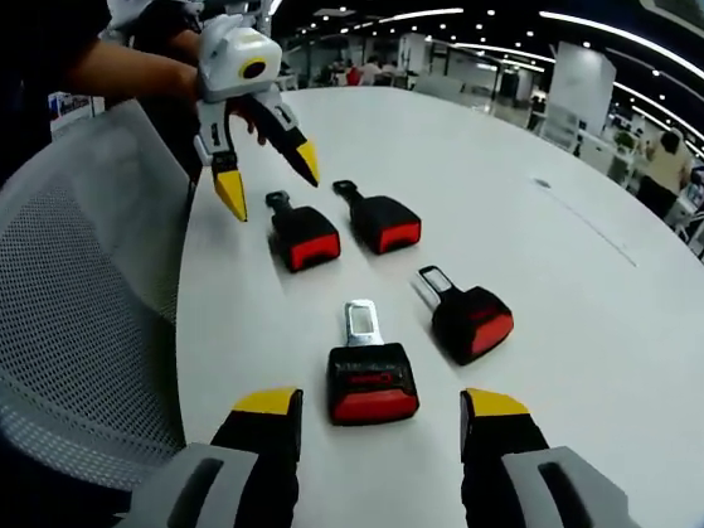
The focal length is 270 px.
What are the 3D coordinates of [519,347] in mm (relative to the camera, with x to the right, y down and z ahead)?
(133, 68, 177)

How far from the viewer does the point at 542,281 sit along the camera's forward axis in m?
0.230

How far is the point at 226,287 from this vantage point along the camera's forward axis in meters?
0.223

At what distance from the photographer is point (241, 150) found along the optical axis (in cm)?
50.0

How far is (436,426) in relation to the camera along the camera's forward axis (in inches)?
5.48

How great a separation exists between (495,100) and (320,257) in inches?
235.17

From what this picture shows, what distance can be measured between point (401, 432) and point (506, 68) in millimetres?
6409

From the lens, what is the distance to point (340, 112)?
0.770 m

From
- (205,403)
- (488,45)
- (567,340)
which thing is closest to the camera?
(205,403)

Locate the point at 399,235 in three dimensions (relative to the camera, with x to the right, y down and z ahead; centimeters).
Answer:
(4.5, -2.7, 24.8)

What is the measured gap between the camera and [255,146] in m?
0.512

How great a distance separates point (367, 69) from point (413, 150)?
5.557 metres

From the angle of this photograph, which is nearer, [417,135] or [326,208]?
[326,208]

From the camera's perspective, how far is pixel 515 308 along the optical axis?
0.206 meters

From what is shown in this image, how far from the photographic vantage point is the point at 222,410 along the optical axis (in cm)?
14.3

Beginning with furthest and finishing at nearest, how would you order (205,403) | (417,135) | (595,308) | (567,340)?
(417,135)
(595,308)
(567,340)
(205,403)

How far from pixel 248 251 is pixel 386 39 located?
21.877 ft

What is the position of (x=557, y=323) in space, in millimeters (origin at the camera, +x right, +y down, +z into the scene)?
(189, 56, 190)

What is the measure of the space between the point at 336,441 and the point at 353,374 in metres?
0.046

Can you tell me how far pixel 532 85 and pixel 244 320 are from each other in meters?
6.151

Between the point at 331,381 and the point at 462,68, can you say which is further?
the point at 462,68

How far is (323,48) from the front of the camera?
460.5cm
